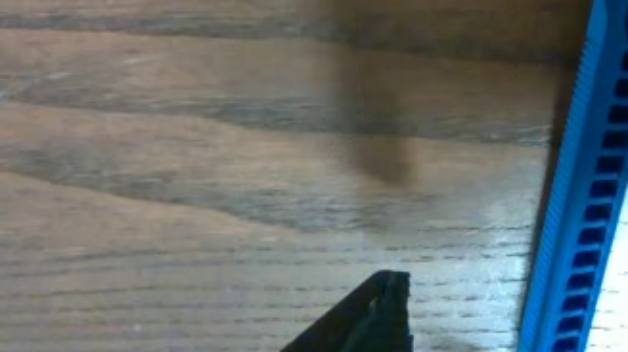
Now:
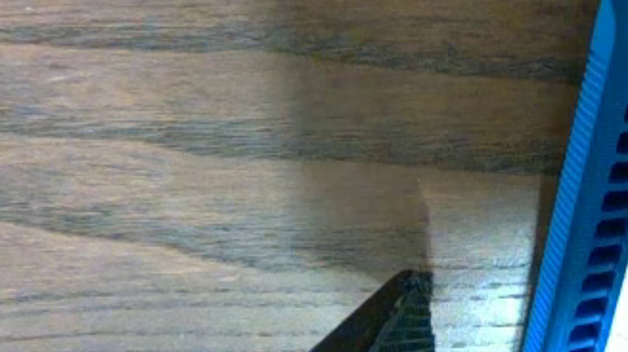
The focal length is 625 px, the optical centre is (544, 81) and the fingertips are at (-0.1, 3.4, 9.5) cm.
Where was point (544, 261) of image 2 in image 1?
[546, 220]
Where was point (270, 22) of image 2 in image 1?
[315, 13]
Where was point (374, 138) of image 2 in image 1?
[401, 114]
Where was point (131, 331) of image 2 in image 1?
[183, 286]
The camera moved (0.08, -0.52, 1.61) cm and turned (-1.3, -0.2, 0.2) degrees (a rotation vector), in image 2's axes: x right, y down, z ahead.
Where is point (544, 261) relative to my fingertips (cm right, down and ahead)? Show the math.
Same point in image 1: (546, 220)
Lens distortion: small
Without the rotation = (546, 220) rotated by (1.3, 0.2, -0.2) degrees = (549, 205)
Shift in y = 205 - 261 = -56 px
Pixels from centre = 205 - 81 = 124 px
Depth = (focal length * move down - pixels from centre * move ahead) / shift = (625 * (-0.52) - 124 * 1.61) / (-56) = (-325 - 199.64) / (-56) = -524.64 / (-56) = 9.4 cm
Right of the camera = (x - centre x) * depth / focal length = (544 - 544) * 9.4 / 625 = 0.0 cm
Down from the camera = (y - centre y) * depth / focal length = (261 - 81) * 9.4 / 625 = 2.7 cm
Offset = (right, down, depth) - fingertips = (0.0, 2.7, 9.4) - (-0.1, 3.4, 9.5) = (0.1, -0.7, -0.1) cm
If I closed now, would that point be between the fingertips? yes
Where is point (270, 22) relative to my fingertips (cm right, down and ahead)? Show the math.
Same point in image 1: (315, 13)
Lens distortion: small
Without the rotation = (315, 13) rotated by (1.3, 0.2, -0.2) degrees = (317, 0)
Shift in x = 317 - 270 = 47 px
Pixels from centre = 317 - 544 = -227 px
Depth = (focal length * move right - pixels from centre * move ahead) / shift = (625 * 0.08 - (-227) * 1.61) / 47 = (50 - (-365.47)) / 47 = 415.47 / 47 = 8.8 cm
Right of the camera = (x - centre x) * depth / focal length = (270 - 544) * 8.8 / 625 = -3.9 cm
Down from the camera = (y - centre y) * depth / focal length = (22 - 81) * 8.8 / 625 = -0.8 cm
Offset = (right, down, depth) - fingertips = (-3.9, -0.8, 8.8) - (-0.1, 3.4, 9.5) = (-3.8, -4.2, -0.7) cm
If I closed now, would that point be between the fingertips? no
